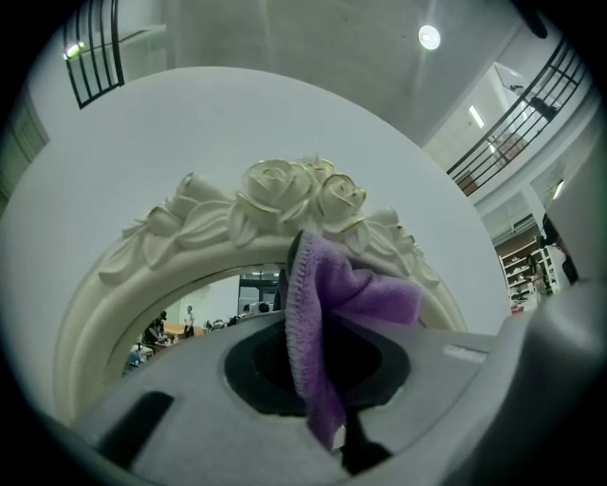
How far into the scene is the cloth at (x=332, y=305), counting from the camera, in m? 0.101 metres
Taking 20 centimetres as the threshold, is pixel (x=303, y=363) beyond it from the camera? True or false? false
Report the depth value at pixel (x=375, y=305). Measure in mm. 100 millimetres
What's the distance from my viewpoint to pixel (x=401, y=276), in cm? 12.0 centimetres
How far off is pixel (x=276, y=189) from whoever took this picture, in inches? 3.7 inches
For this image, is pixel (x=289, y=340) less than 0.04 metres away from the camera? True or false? false
